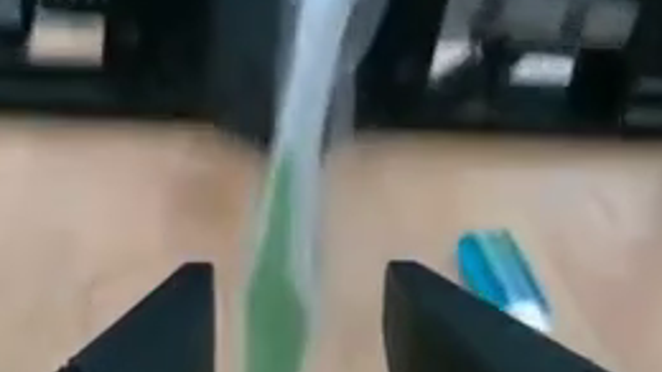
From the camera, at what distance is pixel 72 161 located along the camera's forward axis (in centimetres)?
54.5

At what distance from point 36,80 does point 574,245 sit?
15.63 inches

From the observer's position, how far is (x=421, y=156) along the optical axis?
61.2 cm

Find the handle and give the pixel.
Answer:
(273, 317)

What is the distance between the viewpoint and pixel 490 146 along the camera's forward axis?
63.7 centimetres

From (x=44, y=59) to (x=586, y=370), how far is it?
617 mm

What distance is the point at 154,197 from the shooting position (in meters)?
0.523

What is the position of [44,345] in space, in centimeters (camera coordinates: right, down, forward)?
(-14.4, 8.0, 40.2)

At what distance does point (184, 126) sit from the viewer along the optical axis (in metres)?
0.603

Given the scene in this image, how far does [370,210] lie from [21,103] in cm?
26.8

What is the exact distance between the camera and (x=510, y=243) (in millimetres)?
522

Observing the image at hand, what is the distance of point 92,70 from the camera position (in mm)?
628

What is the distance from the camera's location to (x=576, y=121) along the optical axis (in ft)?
2.165

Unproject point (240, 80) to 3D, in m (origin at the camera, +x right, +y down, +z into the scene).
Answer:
(-0.016, -0.019, 0.144)
